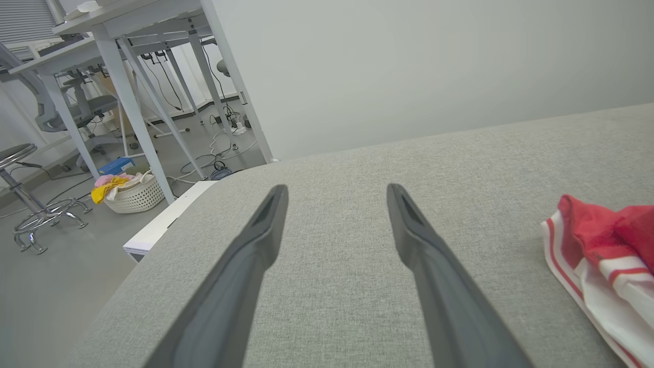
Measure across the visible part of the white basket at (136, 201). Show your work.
True span ≈ 12.9 cm
Opposite edges: (128, 188), (142, 211)
Span in pixels = √((142 - 128)² + (211 - 188)²) = 27 px
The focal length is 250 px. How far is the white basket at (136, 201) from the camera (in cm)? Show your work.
Distance from the camera = focal length × true span / span in pixels = 250 × 12.9 / 27 = 119.4 cm
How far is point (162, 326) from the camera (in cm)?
23.6
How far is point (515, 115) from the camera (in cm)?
60.1
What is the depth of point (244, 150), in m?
1.653
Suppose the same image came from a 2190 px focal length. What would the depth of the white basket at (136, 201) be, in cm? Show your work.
Distance from the camera = focal length × true span / span in pixels = 2190 × 12.9 / 27 = 1046.3 cm
